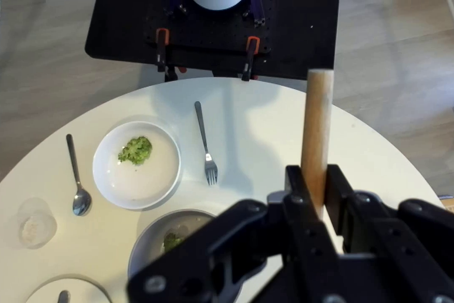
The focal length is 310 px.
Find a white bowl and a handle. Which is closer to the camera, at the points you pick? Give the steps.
White bowl: pixel (134, 186), depth ≈ 66.2 cm
Handle: pixel (319, 96), depth ≈ 15.4 cm
Depths: 15.4 < 66.2
Closer: handle
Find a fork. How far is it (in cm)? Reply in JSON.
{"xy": [211, 167], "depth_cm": 67.3}
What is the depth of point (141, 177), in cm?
66.6
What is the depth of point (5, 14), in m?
1.607
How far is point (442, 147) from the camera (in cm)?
147.7
